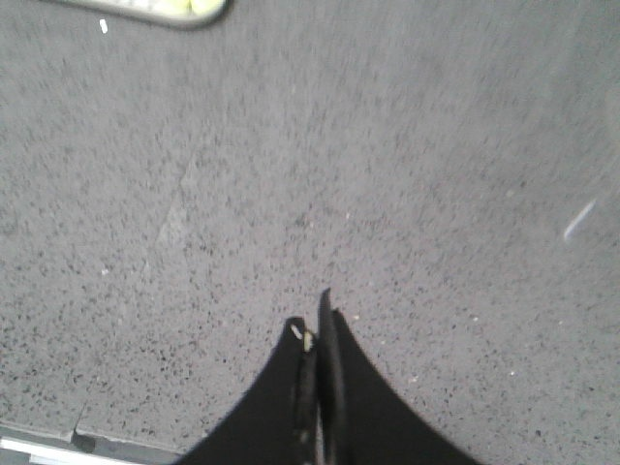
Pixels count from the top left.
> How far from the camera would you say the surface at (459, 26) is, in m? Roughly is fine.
0.45 m
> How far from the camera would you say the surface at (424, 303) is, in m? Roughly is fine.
0.29 m
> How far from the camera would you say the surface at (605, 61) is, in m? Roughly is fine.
0.45 m
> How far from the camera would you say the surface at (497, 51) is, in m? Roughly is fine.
0.44 m
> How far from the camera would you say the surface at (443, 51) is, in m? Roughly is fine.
0.43 m
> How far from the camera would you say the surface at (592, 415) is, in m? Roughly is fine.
0.26 m
